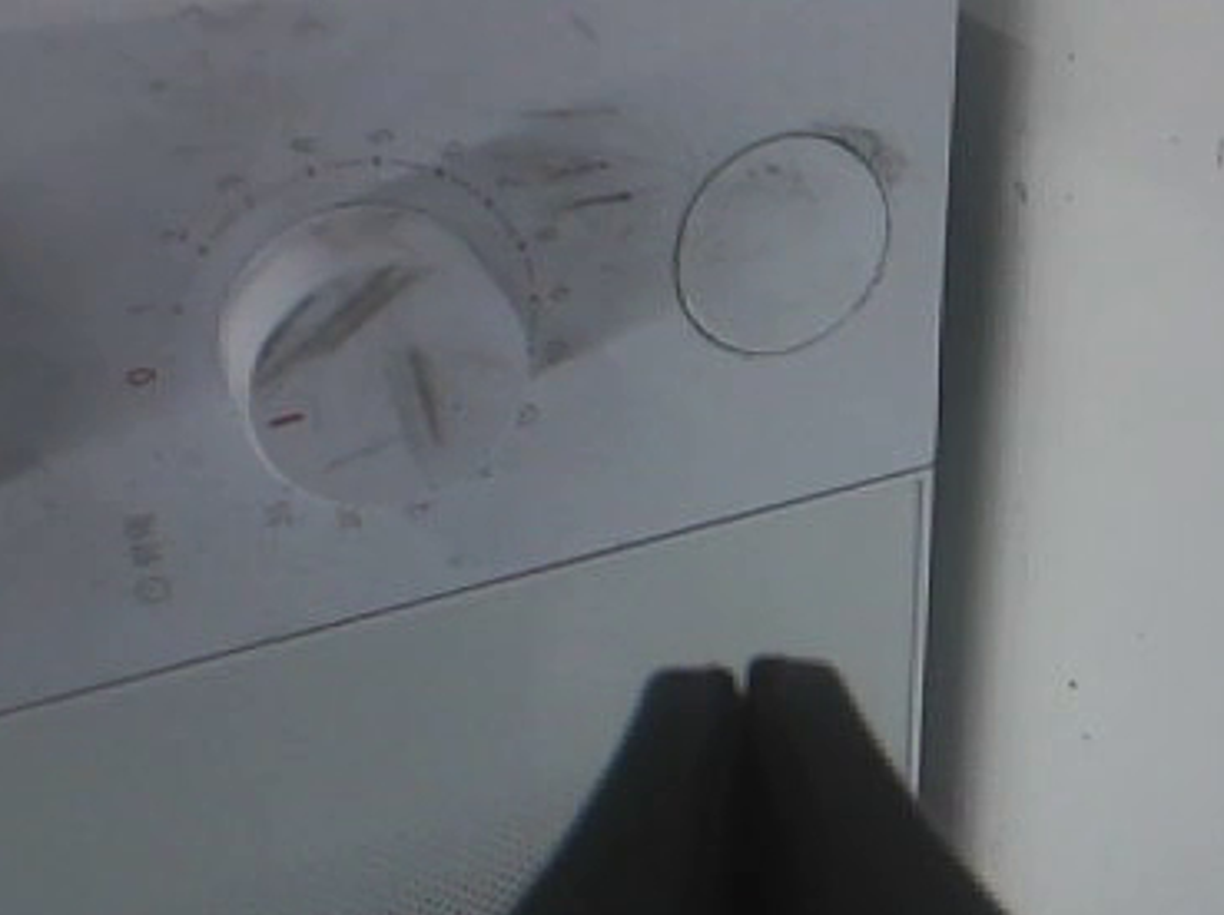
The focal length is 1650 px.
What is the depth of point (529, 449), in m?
0.24
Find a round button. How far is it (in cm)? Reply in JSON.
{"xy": [781, 246], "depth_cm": 24.4}
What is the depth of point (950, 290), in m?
0.29
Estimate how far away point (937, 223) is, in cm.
25.5
